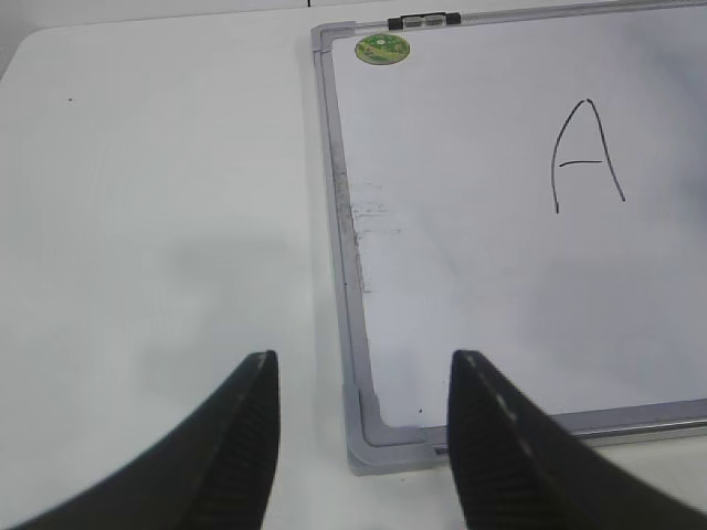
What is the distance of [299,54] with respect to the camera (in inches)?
21.92

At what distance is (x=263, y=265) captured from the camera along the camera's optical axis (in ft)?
1.284

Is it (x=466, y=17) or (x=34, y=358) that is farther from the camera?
(x=466, y=17)

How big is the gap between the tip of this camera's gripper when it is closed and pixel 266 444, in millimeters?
25

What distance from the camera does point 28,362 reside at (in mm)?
349

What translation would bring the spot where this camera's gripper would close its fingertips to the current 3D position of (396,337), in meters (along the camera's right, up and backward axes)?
(0.025, -0.026, -0.225)

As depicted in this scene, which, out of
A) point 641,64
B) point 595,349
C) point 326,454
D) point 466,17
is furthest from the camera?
point 466,17

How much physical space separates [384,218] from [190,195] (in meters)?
0.158

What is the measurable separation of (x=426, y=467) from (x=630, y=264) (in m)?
0.199

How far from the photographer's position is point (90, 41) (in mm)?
587

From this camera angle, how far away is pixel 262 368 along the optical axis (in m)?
0.105

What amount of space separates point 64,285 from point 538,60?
0.455 m

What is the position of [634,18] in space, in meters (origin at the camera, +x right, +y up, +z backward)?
(0.289, 0.235, -0.564)

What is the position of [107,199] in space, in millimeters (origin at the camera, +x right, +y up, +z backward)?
(-196, 38, -437)

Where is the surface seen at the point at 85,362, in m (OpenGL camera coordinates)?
(-0.170, -0.073, -0.347)

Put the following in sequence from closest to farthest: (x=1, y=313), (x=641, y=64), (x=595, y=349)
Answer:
(x=595, y=349), (x=1, y=313), (x=641, y=64)

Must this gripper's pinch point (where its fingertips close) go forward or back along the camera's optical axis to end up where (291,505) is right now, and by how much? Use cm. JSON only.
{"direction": "forward", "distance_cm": 16.9}

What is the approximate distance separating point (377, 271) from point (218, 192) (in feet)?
0.499

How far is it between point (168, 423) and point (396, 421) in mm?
133

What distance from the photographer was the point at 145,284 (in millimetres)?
384

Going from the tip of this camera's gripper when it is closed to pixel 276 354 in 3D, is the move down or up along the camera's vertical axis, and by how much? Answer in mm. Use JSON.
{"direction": "down", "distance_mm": 37}

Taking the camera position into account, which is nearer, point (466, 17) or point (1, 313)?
point (1, 313)

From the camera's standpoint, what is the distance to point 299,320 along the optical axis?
361 millimetres

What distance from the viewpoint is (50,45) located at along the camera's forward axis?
1.915 ft

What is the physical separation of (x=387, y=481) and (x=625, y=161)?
1.020 ft

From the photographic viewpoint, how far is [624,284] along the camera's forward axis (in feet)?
1.192
